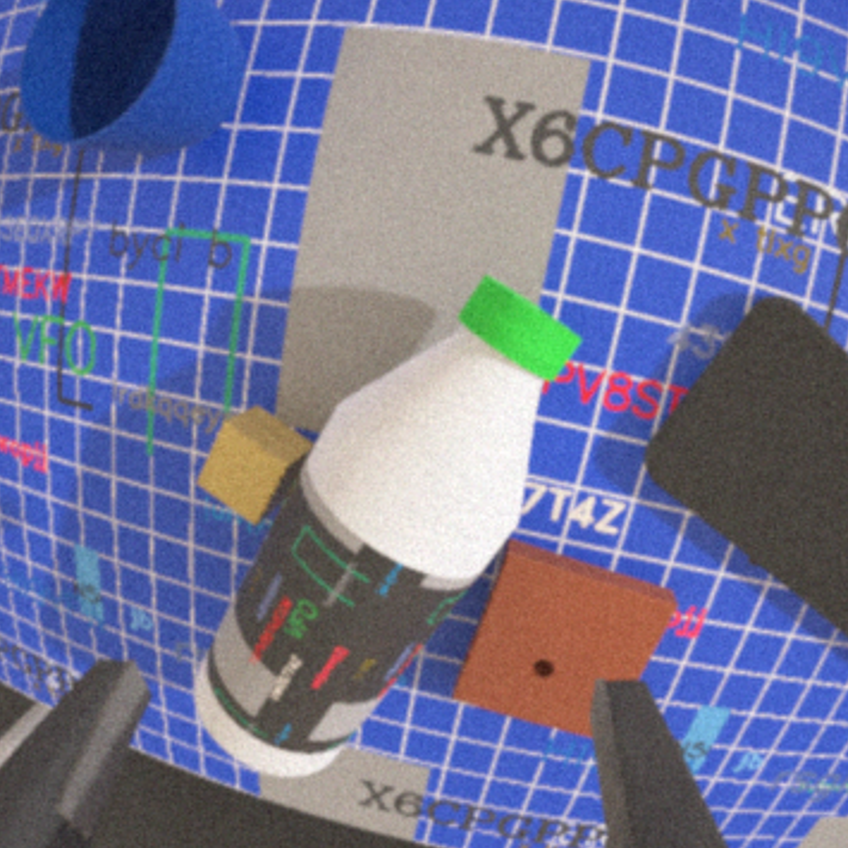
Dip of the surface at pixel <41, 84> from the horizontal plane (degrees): 89
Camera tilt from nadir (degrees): 17
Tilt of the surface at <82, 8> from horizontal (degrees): 88
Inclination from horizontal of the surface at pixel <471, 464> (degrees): 34
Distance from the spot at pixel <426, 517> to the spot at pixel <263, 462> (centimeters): 7
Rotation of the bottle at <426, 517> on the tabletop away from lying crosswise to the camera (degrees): 58
